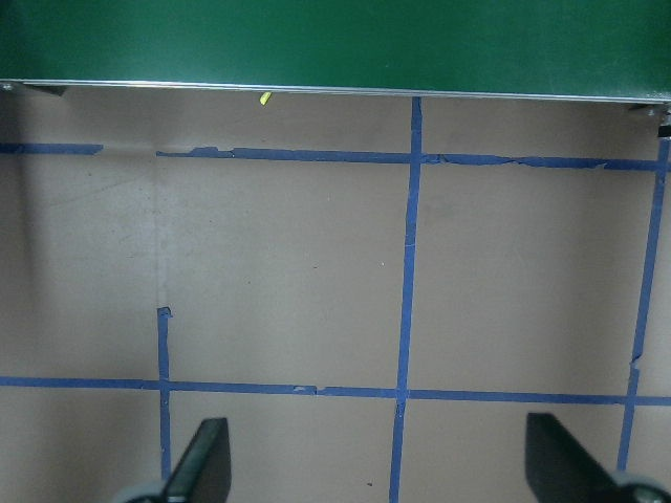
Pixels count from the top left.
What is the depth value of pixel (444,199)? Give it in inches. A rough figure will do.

about 19 inches

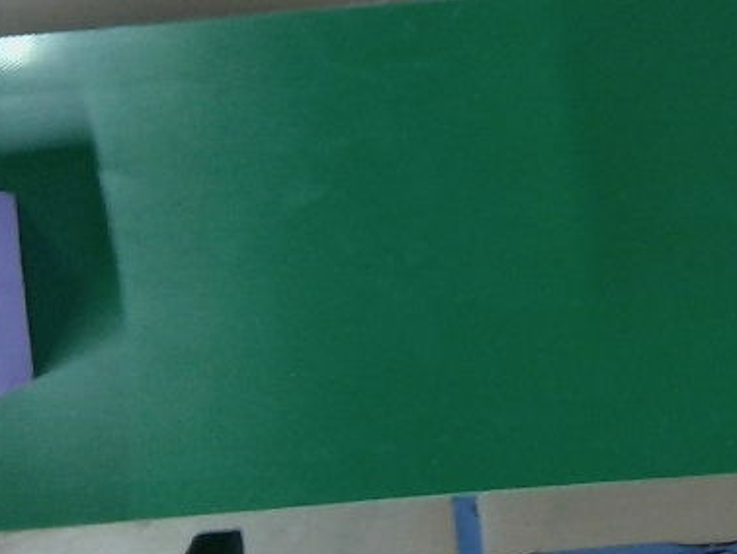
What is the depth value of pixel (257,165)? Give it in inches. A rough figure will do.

about 11 inches

